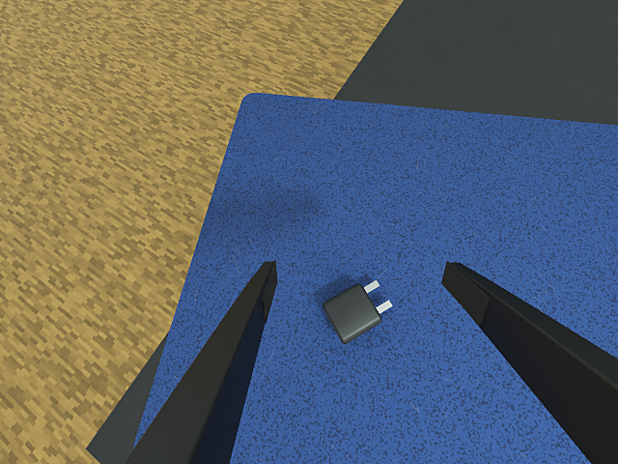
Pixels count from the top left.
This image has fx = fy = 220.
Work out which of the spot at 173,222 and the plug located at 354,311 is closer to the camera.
plug located at 354,311
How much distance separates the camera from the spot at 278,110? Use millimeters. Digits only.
308
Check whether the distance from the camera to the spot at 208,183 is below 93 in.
yes
